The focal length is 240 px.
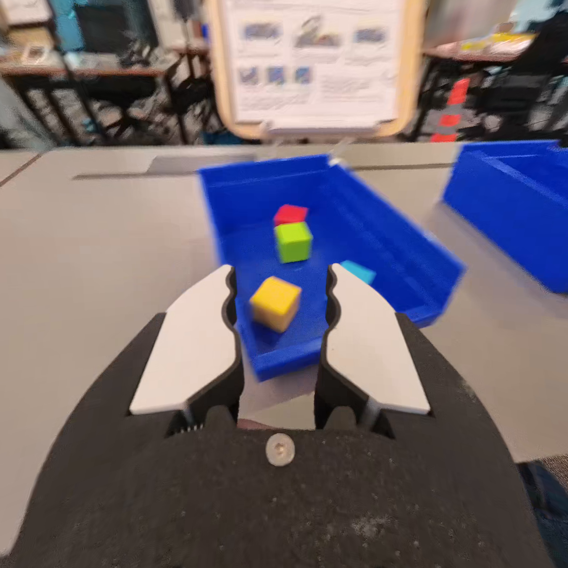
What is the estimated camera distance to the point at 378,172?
1.918ft

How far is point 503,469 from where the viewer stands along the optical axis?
49 mm

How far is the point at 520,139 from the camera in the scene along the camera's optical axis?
2561 mm

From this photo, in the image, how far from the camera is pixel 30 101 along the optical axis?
2.043 metres

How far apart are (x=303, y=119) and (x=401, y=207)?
0.823 feet

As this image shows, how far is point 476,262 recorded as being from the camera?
1.234 ft

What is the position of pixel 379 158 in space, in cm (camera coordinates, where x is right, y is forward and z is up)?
(25.9, 64.4, 33.9)

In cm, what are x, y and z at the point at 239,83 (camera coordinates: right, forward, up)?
(-7.0, 37.6, 31.7)

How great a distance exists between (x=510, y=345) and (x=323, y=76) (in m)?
0.471

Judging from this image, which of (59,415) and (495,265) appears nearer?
(59,415)

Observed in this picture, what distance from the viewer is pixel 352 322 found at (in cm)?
8.7

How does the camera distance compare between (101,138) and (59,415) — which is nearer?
(59,415)

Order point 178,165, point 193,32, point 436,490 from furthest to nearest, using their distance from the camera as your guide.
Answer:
1. point 193,32
2. point 178,165
3. point 436,490

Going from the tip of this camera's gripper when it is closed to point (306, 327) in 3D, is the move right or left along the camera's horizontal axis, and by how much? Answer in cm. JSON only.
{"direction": "right", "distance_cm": 2.9}

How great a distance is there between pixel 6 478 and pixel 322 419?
26.0 centimetres

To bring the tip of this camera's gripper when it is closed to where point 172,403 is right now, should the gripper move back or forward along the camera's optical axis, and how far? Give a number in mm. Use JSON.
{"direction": "back", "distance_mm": 82}

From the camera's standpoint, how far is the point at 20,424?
0.214 m

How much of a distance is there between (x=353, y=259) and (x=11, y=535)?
1.378 ft

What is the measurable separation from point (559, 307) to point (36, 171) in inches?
39.48

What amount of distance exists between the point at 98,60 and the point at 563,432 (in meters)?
2.995

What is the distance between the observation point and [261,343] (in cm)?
27.2

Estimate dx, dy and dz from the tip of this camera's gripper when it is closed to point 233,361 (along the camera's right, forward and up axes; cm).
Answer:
(-1.4, -7.1, -3.3)

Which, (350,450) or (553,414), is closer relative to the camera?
(350,450)

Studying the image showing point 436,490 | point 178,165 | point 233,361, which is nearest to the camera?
point 436,490

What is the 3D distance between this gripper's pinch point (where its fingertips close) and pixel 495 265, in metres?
0.403

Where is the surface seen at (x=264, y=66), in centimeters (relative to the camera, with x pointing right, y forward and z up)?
(-3.0, 37.4, 34.2)

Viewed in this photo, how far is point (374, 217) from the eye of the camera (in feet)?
1.028
